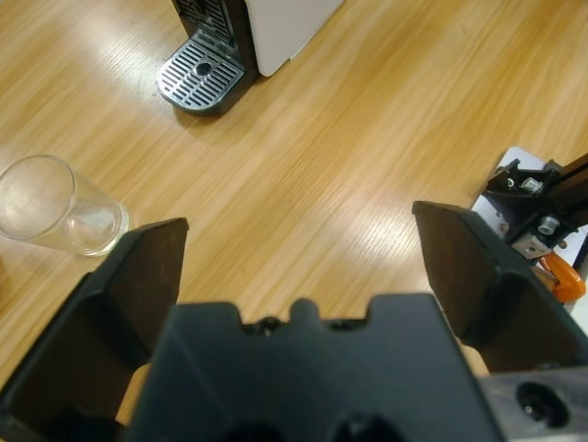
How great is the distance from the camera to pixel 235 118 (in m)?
0.349

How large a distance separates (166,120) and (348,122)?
0.692ft

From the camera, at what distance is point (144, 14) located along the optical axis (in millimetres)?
398

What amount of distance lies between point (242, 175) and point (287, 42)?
0.529ft

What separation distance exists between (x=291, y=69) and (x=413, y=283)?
0.286 metres

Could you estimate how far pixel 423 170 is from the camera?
1.063 ft

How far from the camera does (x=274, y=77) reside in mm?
365

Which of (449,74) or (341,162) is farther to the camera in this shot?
(449,74)

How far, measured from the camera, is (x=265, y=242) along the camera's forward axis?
0.303m

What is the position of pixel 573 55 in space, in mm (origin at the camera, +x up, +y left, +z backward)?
(212, -359, -370)

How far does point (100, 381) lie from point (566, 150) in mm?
458

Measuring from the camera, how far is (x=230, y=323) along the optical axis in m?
0.055

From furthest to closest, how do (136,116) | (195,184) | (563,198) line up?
(136,116) → (195,184) → (563,198)

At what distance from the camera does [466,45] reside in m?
0.376

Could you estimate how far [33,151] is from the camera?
13.38 inches

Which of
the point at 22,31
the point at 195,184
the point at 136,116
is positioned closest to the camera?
the point at 195,184

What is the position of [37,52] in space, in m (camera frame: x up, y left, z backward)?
(0.218, 0.332, -0.384)

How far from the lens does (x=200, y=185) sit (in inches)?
12.75

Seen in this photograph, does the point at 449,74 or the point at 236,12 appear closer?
the point at 236,12

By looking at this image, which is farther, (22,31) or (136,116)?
(22,31)

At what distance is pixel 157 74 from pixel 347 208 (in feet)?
0.848

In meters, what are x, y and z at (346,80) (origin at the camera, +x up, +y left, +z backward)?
(0.168, -0.063, -0.362)

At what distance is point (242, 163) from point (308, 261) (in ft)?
0.432
